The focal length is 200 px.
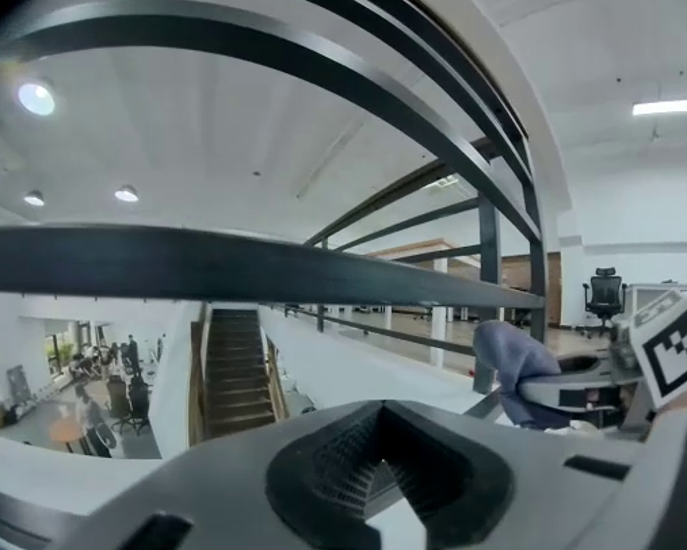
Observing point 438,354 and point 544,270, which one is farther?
point 438,354

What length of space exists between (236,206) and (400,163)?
455.6cm

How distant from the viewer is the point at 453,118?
2712 mm

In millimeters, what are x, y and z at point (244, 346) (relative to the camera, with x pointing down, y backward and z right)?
(1561, -4419, -2301)

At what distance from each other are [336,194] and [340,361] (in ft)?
18.361

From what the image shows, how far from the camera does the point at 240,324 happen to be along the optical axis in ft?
16.249

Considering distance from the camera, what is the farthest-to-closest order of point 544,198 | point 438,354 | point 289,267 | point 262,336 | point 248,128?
point 262,336 > point 248,128 > point 544,198 > point 438,354 > point 289,267

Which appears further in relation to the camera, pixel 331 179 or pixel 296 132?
pixel 331 179

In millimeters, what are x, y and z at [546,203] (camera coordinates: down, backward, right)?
(-1504, -2682, 3725)

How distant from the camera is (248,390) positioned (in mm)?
3511

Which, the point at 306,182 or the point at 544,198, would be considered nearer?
the point at 544,198

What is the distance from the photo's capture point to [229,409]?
305.9 cm

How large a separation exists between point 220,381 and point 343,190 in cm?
547.0

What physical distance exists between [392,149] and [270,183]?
11.906ft

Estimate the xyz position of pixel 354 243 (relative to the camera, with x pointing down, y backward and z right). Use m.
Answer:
(-0.210, -1.348, 0.068)

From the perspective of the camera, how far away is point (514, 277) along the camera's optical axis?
327.7cm

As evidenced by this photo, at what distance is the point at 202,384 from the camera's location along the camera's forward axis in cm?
328.0

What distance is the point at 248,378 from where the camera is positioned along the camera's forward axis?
12.278ft

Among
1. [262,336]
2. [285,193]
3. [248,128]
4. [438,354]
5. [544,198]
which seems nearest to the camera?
[438,354]

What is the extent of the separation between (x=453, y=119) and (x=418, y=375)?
3.933m

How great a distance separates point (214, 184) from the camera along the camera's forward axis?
17.496 feet

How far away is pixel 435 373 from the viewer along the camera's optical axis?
2.522ft

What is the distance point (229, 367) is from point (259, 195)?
15.366 ft
